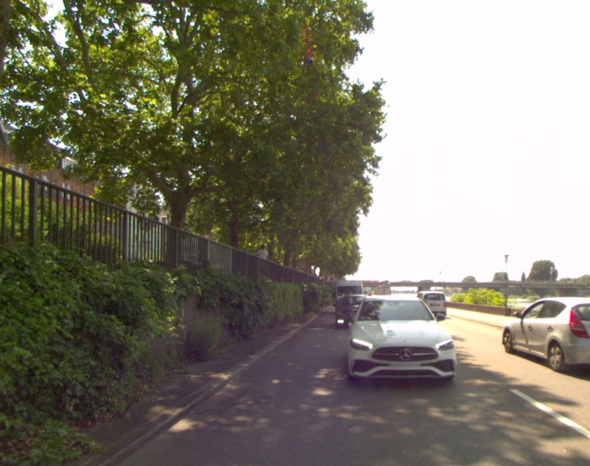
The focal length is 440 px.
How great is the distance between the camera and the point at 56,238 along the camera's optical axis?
5712 millimetres

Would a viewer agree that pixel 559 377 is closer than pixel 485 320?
Yes

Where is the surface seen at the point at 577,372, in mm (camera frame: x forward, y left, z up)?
(6833, -4914, -2364)

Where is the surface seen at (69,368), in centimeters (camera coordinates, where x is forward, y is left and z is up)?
(475, 225, -141)

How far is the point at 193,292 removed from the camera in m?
8.94

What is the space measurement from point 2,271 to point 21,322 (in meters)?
0.56

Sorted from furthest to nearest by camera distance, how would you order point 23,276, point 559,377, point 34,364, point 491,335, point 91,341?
point 491,335 > point 559,377 > point 91,341 > point 23,276 > point 34,364

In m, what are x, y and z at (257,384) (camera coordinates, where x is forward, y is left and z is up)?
(7.85, 0.61, -2.73)

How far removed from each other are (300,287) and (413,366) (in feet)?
64.3

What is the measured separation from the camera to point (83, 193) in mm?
70851

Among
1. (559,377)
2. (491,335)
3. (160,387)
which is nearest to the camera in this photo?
(160,387)

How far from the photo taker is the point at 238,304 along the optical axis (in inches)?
468

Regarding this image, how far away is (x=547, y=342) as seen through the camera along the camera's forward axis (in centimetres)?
797

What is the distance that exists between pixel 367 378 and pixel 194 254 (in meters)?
5.03

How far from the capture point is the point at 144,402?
19.4 feet

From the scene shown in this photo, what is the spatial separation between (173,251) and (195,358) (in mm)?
2195

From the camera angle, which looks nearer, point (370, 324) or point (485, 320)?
point (370, 324)

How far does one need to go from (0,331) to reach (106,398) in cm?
178

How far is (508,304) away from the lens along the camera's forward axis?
97.1 feet

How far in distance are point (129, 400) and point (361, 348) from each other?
3.38 metres

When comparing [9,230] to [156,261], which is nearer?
[9,230]

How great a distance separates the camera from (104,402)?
17.4 ft

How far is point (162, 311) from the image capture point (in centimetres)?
679
